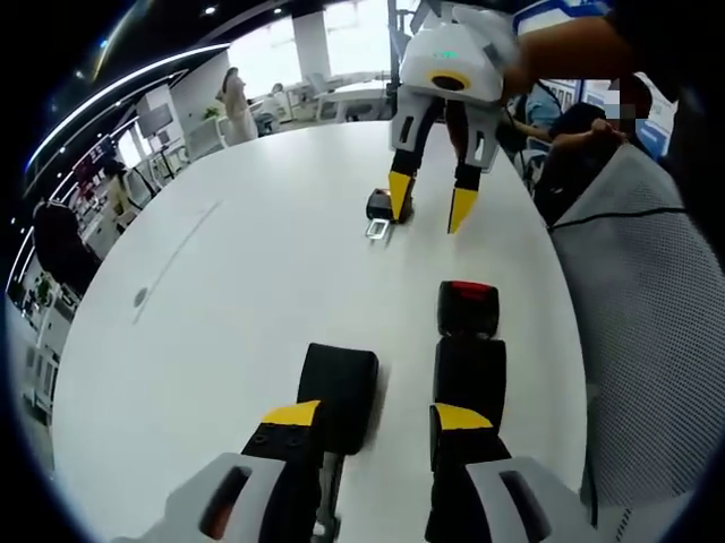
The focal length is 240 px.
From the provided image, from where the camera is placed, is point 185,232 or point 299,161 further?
point 299,161

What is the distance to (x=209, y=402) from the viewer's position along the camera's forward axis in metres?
0.166

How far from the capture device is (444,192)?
31.7cm

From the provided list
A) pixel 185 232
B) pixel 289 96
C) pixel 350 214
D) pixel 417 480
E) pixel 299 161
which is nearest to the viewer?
pixel 417 480

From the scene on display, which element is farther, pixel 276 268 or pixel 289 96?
pixel 289 96

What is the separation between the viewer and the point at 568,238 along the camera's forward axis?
23.3cm

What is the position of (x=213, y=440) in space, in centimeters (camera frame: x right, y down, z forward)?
(-14.0, 13.4, 14.5)

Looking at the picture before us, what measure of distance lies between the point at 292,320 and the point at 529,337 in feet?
0.717

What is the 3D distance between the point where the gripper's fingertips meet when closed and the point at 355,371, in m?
0.040

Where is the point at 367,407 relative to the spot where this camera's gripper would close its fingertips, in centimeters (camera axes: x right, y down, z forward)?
(-0.7, 2.2, 3.3)

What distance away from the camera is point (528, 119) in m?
1.026

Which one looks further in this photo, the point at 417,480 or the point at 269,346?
the point at 269,346

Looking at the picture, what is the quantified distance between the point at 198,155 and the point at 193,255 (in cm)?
297.8

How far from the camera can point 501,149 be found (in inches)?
17.30

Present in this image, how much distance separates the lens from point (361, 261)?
0.248 m

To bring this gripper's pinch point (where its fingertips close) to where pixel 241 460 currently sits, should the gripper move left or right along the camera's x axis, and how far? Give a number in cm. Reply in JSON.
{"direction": "left", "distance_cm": 4.4}

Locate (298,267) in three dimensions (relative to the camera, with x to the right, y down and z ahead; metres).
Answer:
(-0.080, -0.023, 0.251)

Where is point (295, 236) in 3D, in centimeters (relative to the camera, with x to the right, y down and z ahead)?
(-9.6, -6.4, 28.2)

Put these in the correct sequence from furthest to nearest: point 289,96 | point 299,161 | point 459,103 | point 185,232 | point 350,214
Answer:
point 289,96, point 299,161, point 185,232, point 350,214, point 459,103

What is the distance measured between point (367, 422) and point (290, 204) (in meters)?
0.308

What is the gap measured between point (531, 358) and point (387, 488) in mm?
157

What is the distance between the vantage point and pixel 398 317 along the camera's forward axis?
8.14 inches

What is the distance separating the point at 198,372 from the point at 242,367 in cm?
5.8

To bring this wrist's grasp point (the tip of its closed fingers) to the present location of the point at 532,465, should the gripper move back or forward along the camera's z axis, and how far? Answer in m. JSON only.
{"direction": "back", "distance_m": 0.074}

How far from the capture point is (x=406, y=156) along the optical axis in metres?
0.205

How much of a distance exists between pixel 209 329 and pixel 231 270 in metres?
0.081

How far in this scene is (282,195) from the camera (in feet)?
1.145
